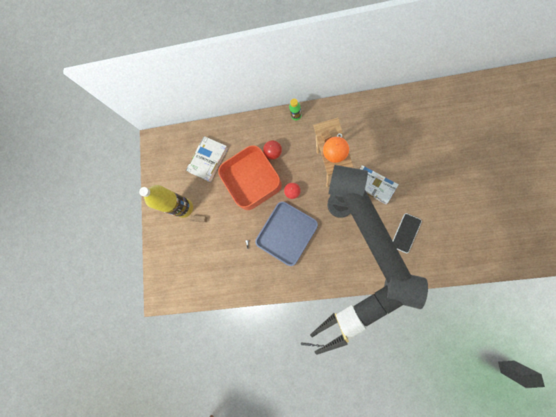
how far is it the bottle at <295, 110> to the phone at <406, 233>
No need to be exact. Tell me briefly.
Approximately 0.7 meters.
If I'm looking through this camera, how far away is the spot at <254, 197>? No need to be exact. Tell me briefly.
The spot at <254, 197> sits about 1.3 meters away.
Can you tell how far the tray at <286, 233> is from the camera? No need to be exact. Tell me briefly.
Around 1.3 meters.
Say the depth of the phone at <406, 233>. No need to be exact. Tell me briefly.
Roughly 1.2 meters.
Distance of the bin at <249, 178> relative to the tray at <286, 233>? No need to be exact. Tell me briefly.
About 0.3 meters apart.
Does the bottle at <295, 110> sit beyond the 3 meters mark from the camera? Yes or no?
no
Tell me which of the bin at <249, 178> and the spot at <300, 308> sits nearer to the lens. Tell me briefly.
Pretty sure it's the bin at <249, 178>.
